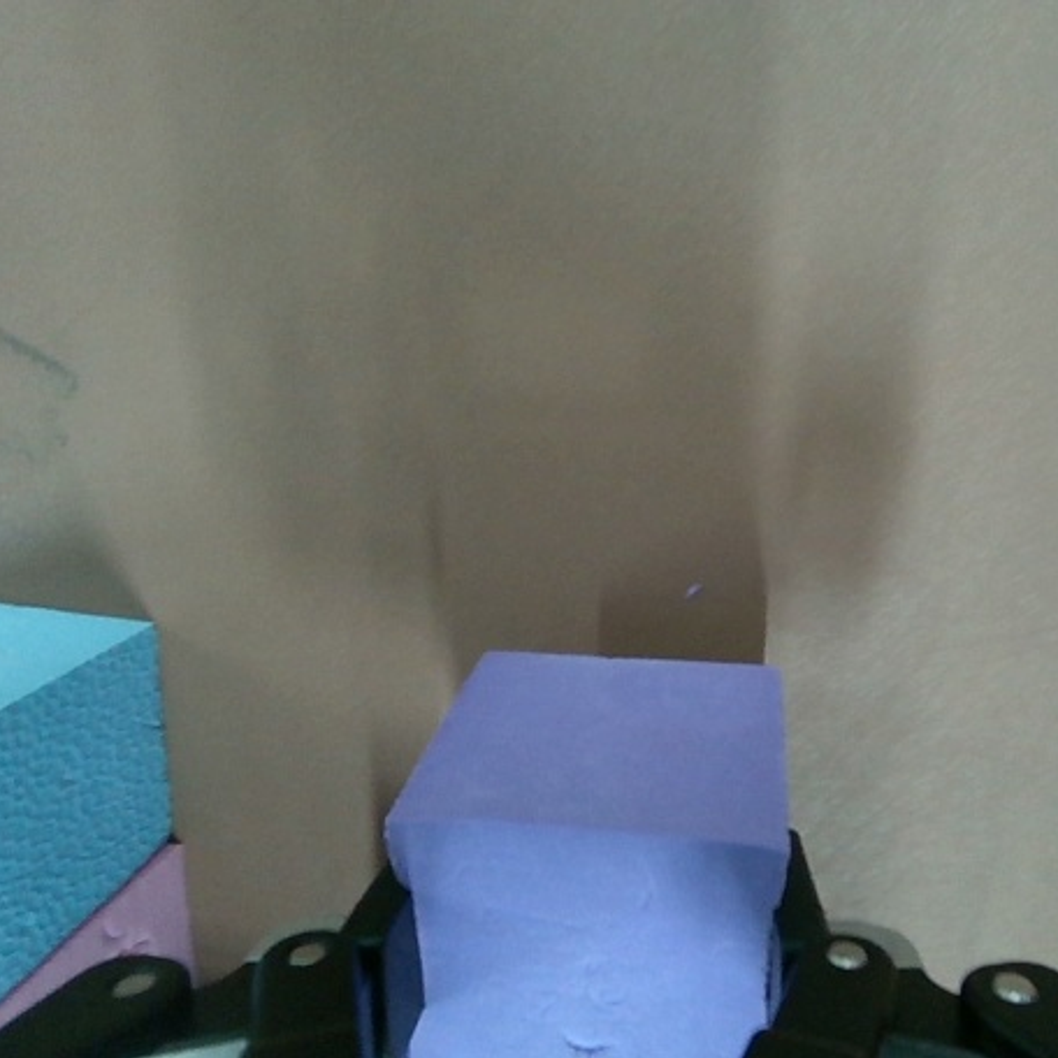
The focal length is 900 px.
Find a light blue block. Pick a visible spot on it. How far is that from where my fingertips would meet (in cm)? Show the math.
Where the fingertips would meet: pixel (600, 906), depth ≈ 16.4 cm
Light blue block: pixel (22, 801), depth ≈ 17.2 cm
Ahead = object depth - fingertip depth = 17.2 - 16.4 = 0.8 cm
Right of the fingertips ≈ -11.2 cm
Down from the fingertips ≈ -1.7 cm
Total distance = √(ahead² + right² + down²) = √(0.8² + (-11.2)² + (-1.7)²) = 11.4 cm
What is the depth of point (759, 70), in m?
0.162
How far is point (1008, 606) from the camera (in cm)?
18.6
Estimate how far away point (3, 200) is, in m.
0.183
